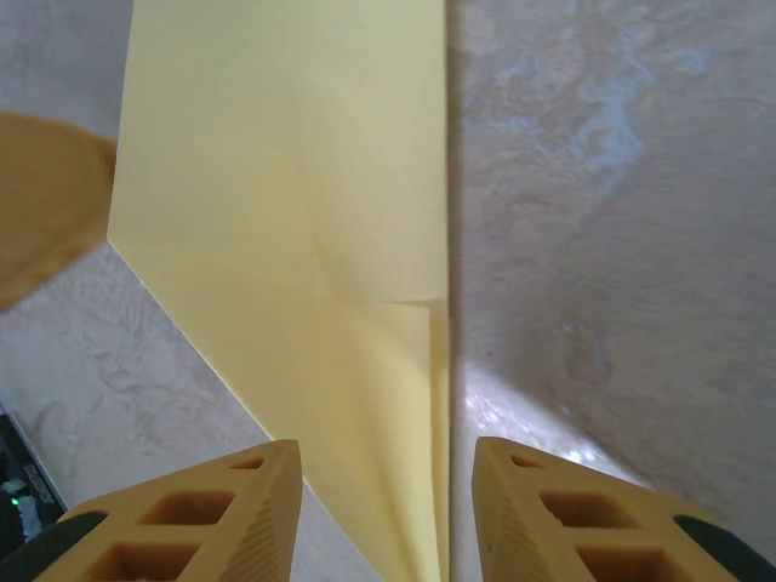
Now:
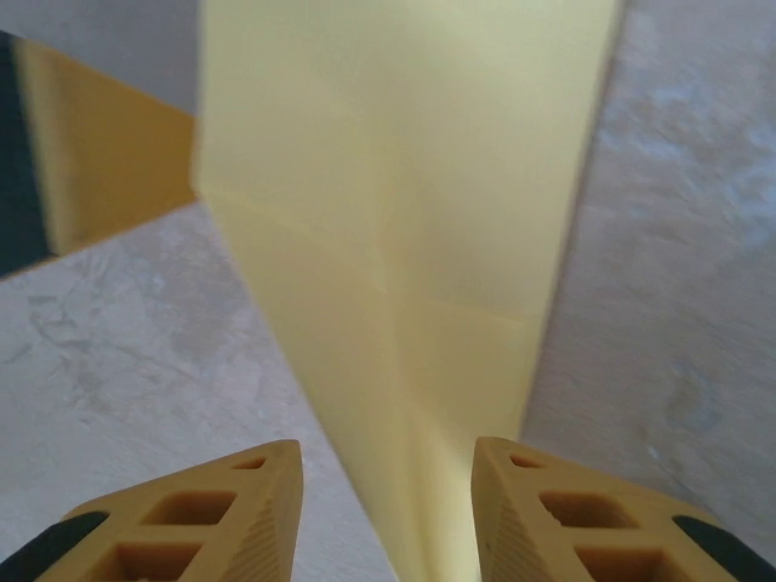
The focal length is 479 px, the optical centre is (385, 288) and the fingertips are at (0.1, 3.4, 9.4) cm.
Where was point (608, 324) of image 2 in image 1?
[502, 294]
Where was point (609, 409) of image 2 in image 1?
[520, 374]
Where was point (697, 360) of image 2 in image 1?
[582, 314]
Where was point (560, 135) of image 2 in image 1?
[431, 129]
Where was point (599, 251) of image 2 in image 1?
[482, 228]
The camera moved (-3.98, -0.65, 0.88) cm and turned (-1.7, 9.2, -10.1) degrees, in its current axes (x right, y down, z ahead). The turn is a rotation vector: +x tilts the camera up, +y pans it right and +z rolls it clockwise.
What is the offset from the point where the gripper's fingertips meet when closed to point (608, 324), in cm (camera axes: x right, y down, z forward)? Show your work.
In image 1: (502, 294)
Lens distortion: small
With the camera's turn undone = (502, 294) rotated by (1.7, -9.2, 10.1) degrees = (422, 293)
Disparity in x = 422 − 608 = -186 px
Pixels from centre = 422 − 385 = 37 px
Depth = (focal length × move right − pixels from centre × move ahead) / disparity = (479 × (-3.98) − 37 × 0.88) / (-186) = (-1906.42 − 32.56) / (-186) = -1938.98 / (-186) = 10.4 cm
Right of the camera = (x − centre x) × depth / focal length = (608 − 385) × 10.4 / 479 = 4.8 cm
Down from the camera = (y − centre y) × depth / focal length = (324 − 288) × 10.4 / 479 = 0.8 cm
Offset = (right, down, depth) − fingertips = (4.8, 0.8, 10.4) − (0.1, 3.4, 9.4) = (4.7, -2.6, 1.0) cm
Between the fingers? no
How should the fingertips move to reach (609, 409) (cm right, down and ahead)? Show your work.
In image 1: (520, 374)
Lens distortion: small
With the camera's turn undone = (520, 374) rotated by (1.7, -9.2, 10.1) degrees = (425, 372)
Disparity in x = 425 − 609 = -184 px
Pixels from centre = 425 − 385 = 40 px
Depth = (focal length × move right − pixels from centre × move ahead) / disparity = (479 × (-3.98) − 40 × 0.88) / (-184) = (-1906.42 − 35.2) / (-184) = -1941.62 / (-184) = 10.6 cm
Right of the camera = (x − centre x) × depth / focal length = (609 − 385) × 10.6 / 479 = 5.0 cm
Down from the camera = (y − centre y) × depth / focal length = (409 − 288) × 10.6 / 479 = 2.7 cm
Offset = (right, down, depth) − fingertips = (5.0, 2.7, 10.6) − (0.1, 3.4, 9.4) = (4.9, -0.7, 1.2) cm
Between the fingers? maybe
